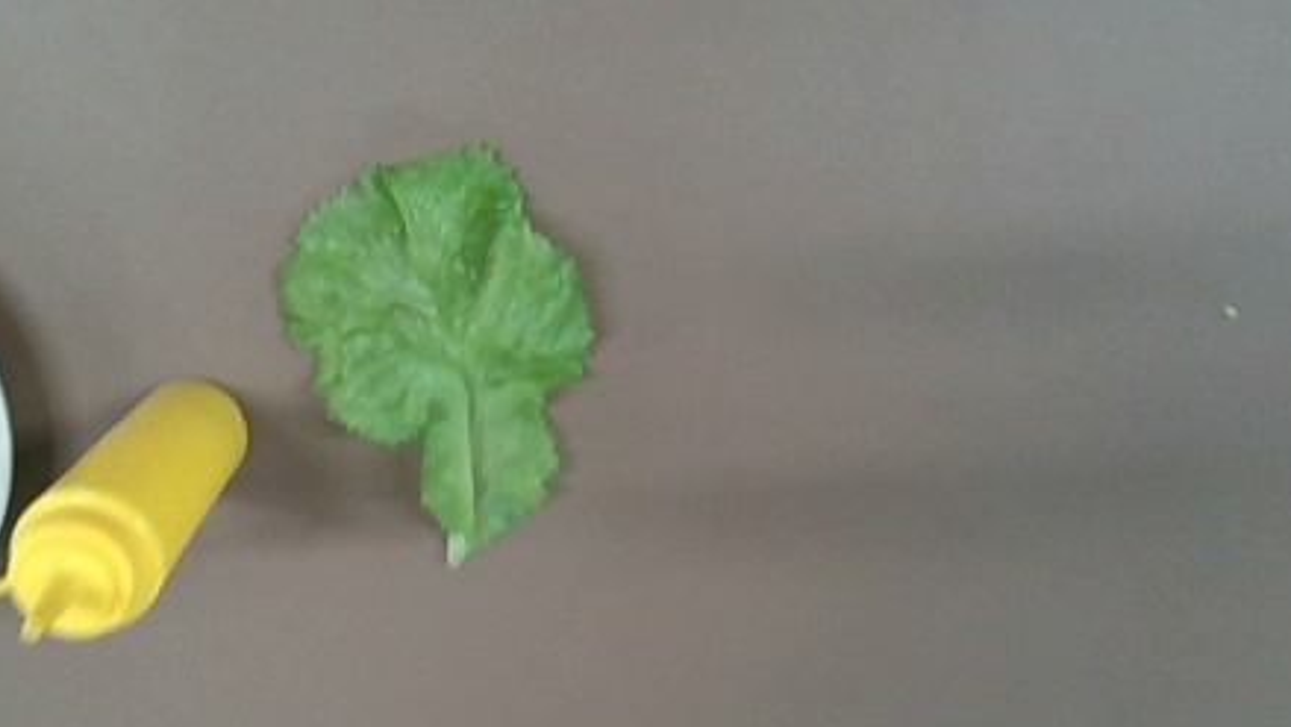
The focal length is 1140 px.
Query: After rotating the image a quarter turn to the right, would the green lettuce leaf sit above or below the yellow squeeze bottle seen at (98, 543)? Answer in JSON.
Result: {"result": "below"}
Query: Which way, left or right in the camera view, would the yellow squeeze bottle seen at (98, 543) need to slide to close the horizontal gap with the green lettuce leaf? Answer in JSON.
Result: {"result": "right"}
